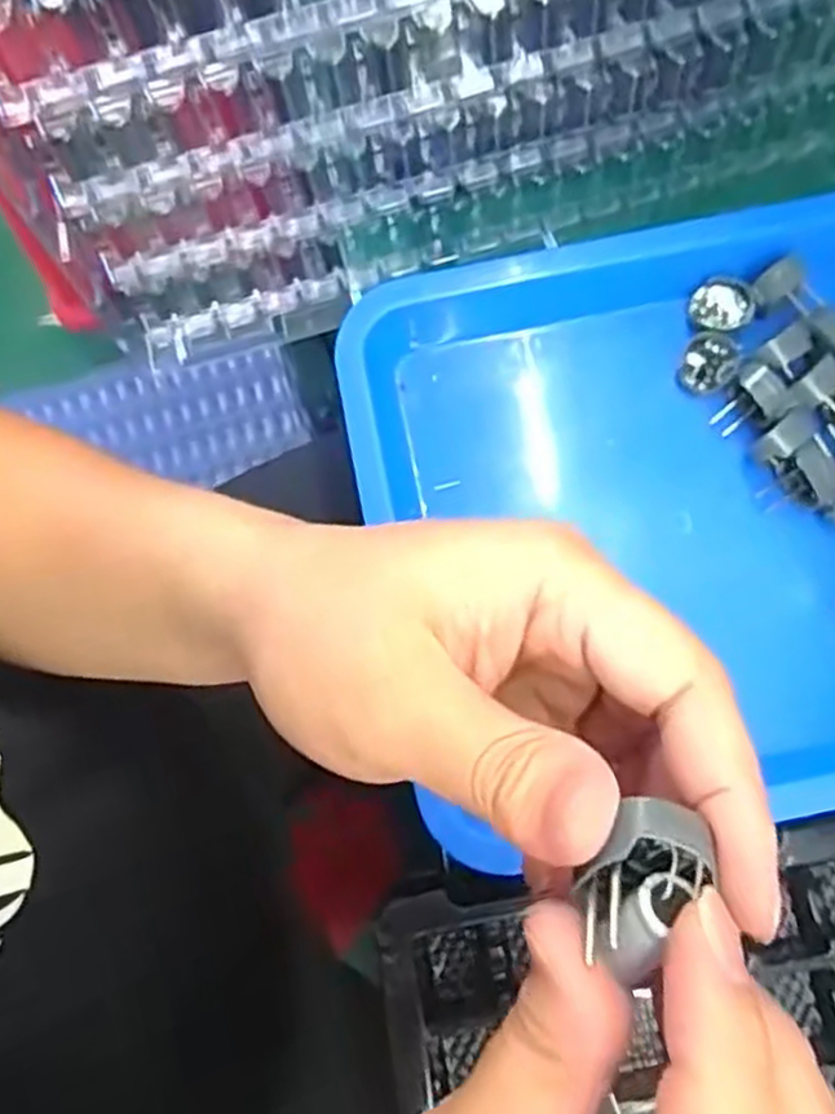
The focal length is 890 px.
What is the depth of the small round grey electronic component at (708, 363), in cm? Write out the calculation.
Edges: (678, 365), (739, 365)
Real size: about 2.8 cm
Apparent size = 739 - 678 = 61 px
Depth = focal length * real size / apparent size = 890 * 2.8 / 61 = 40.9 cm
